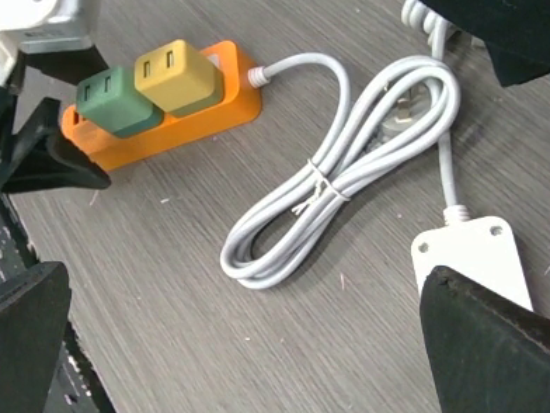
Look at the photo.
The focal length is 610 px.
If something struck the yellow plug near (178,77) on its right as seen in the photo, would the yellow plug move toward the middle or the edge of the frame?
the edge
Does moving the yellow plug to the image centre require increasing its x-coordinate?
yes
